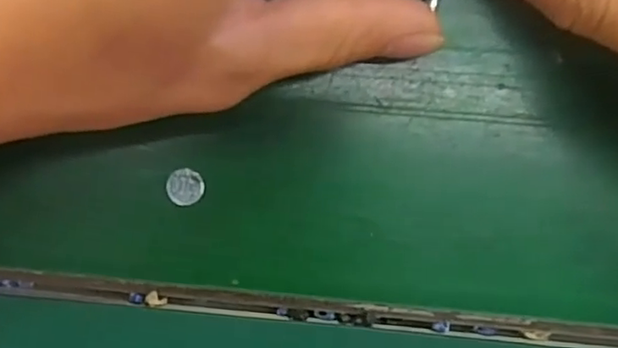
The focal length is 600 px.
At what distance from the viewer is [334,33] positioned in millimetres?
137

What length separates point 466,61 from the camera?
0.166m

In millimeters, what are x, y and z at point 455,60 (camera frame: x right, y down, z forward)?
(36, -29, 166)

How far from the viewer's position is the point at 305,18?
13.2 centimetres

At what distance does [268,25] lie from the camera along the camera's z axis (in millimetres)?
127

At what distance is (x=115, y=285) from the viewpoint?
0.158 meters

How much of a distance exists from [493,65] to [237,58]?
0.075 meters

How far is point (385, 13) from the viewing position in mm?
142

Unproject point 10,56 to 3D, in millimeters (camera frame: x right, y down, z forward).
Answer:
(-53, -21, 99)

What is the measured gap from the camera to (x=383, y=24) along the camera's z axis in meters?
0.142

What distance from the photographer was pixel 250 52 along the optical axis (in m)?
0.124

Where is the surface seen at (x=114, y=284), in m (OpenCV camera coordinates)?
(-0.054, 0.031, 0.158)

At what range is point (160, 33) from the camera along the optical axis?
0.107 m
